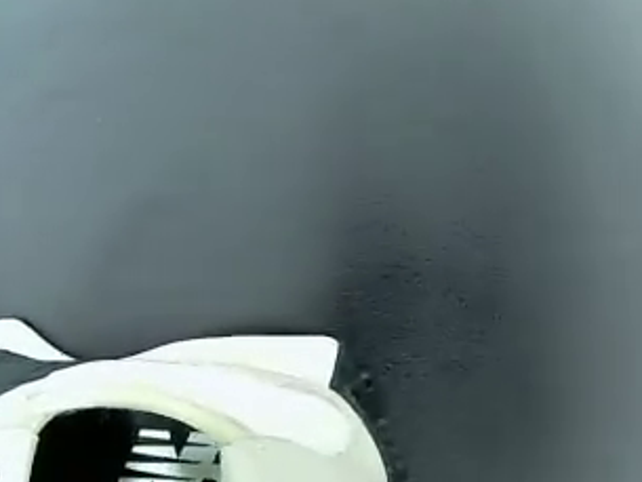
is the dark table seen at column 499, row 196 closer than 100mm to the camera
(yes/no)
no
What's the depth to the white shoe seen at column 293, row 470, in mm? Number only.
73
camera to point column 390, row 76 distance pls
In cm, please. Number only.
19.8
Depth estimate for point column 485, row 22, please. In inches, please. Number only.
8.0
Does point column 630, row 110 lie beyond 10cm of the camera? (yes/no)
yes
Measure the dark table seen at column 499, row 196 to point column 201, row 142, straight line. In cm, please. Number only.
13.4
